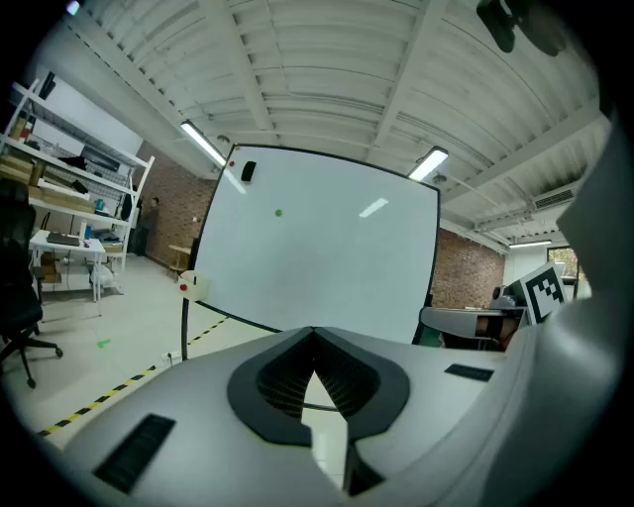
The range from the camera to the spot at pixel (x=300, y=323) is 0.639 m.
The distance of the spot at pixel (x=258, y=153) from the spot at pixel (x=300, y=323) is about 0.883 m.
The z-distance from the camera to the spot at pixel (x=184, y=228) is 2.680 m.
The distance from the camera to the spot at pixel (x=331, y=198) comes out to 0.673 m.
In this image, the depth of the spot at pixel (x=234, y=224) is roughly 0.663 m.
